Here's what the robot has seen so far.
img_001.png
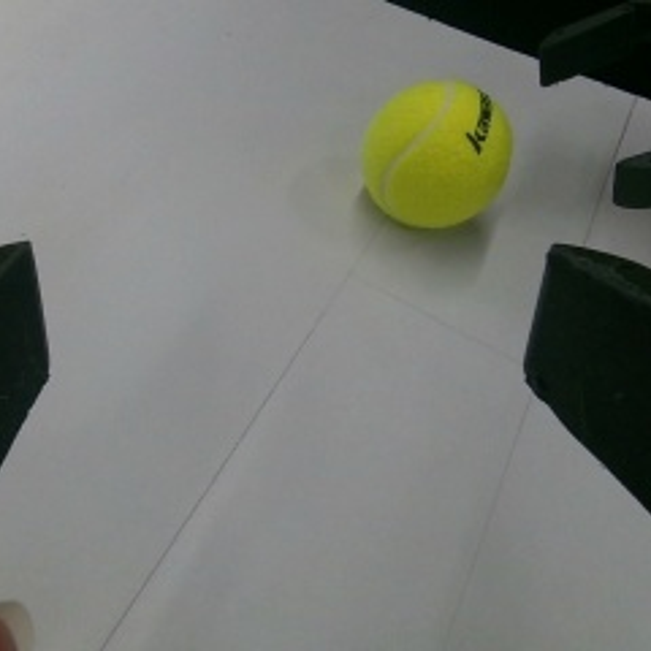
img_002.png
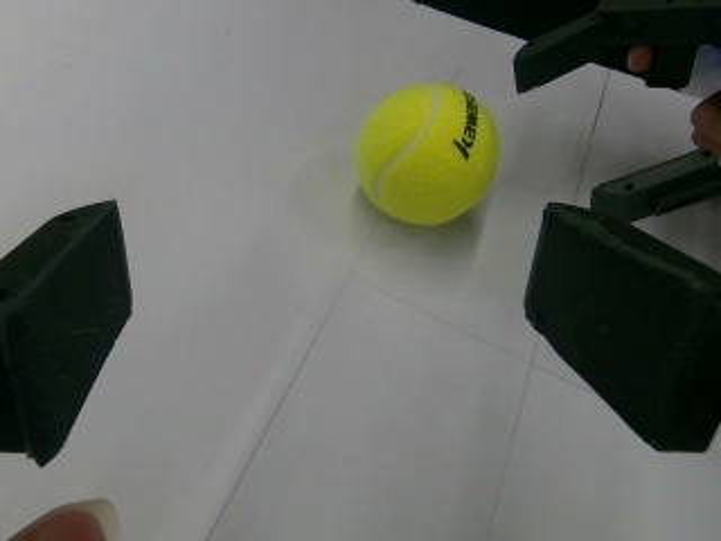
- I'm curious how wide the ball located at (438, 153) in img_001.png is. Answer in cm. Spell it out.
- Six centimetres
